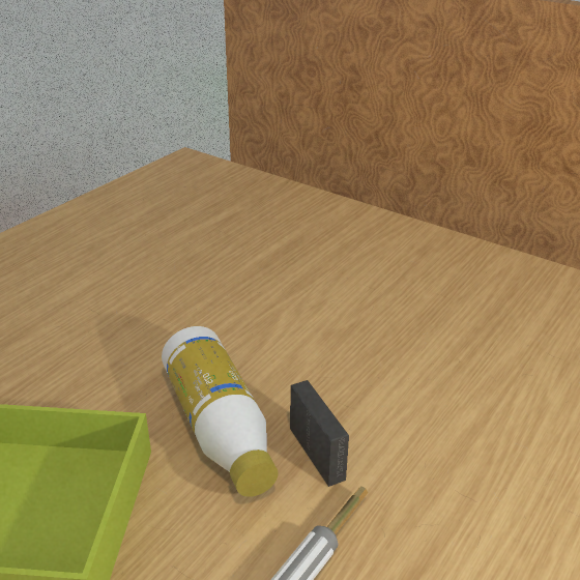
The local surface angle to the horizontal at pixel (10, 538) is 0°.
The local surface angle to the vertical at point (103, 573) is 0°.
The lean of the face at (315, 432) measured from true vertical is 0°.
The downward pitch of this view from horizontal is 34°.
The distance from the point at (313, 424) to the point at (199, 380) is 9.1 cm.
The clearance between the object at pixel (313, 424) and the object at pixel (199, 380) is 2.4 cm.
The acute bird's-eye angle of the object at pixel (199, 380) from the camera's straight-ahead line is 24°.
